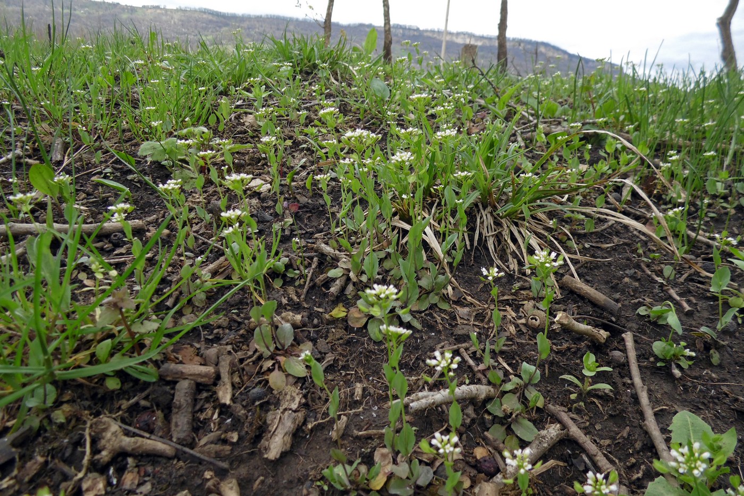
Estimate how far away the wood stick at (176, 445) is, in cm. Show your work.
Edges: (111, 420), (229, 468)
True span: about 8.0 cm
Span in the image = sqrt((229 - 111)^2 + (468 - 420)^2) = 127 px
Focal length: about 500 px
Distance from the camera = focal length * true span / span in the image = 500 * 8.0 / 127 = 31.5 cm
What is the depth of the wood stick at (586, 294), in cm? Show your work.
Edges: (562, 278), (619, 311)
True span: about 5.8 cm
Span in the image = sqrt((619 - 562)^2 + (311 - 278)^2) = 66 px
Distance from the camera = focal length * true span / span in the image = 500 * 5.8 / 66 = 43.9 cm
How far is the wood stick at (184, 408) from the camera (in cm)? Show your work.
Edges: (184, 379), (181, 444)
True span: about 4.3 cm
Span in the image = sqrt((184 - 181)^2 + (444 - 379)^2) = 65 px
Distance from the camera = focal length * true span / span in the image = 500 * 4.3 / 65 = 33.1 cm
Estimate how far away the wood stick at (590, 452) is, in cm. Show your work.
Edges: (549, 404), (628, 494)
True span: about 8.0 cm
Span in the image = sqrt((628 - 549)^2 + (494 - 404)^2) = 120 px
Distance from the camera = focal length * true span / span in the image = 500 * 8.0 / 120 = 33.3 cm
